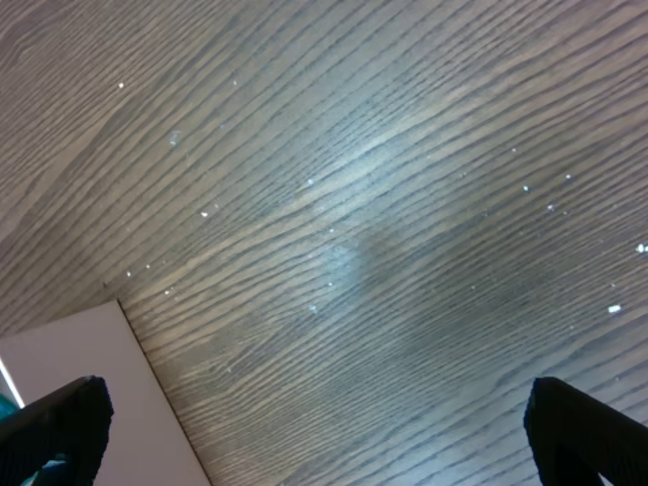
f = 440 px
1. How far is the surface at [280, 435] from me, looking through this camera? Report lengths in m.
0.308
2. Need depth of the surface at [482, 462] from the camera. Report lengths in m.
0.281
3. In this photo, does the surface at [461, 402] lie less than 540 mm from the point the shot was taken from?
Yes
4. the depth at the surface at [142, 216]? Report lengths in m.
0.312
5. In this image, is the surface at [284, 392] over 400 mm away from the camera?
No
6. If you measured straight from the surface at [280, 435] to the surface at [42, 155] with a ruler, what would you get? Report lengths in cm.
27.3
